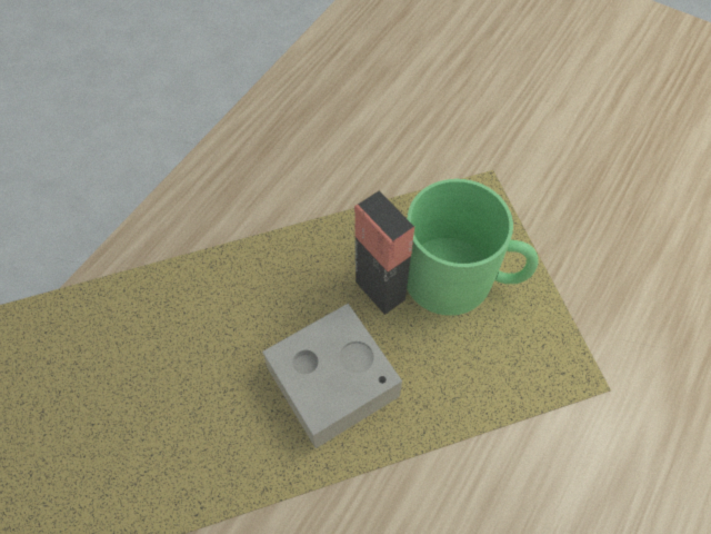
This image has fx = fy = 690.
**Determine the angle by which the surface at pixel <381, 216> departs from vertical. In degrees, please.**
90

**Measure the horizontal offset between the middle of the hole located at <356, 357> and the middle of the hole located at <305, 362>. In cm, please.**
4

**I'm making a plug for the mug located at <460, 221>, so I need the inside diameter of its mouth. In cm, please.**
8

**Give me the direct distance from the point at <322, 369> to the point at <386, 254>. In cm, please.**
11

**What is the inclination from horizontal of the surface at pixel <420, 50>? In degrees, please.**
0

